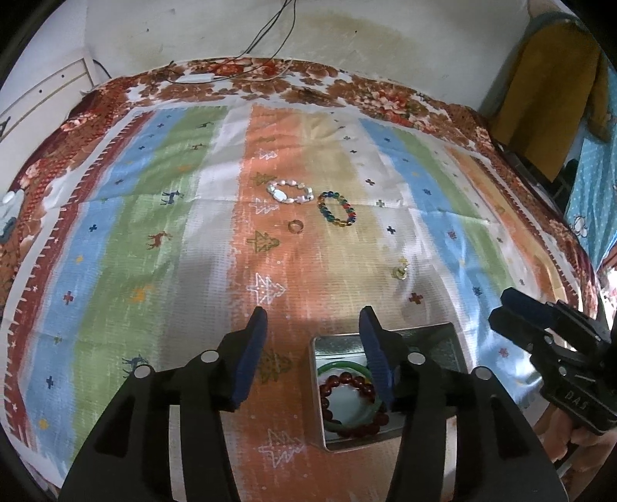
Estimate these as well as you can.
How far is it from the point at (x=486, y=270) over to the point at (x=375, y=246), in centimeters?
24.0 cm
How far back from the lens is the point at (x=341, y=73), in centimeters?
74.5 cm
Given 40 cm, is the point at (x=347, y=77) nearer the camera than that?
Nope
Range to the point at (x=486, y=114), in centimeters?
93.7 cm
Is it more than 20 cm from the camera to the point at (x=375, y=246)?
Yep
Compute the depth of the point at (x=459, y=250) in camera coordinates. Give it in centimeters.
36.6 cm
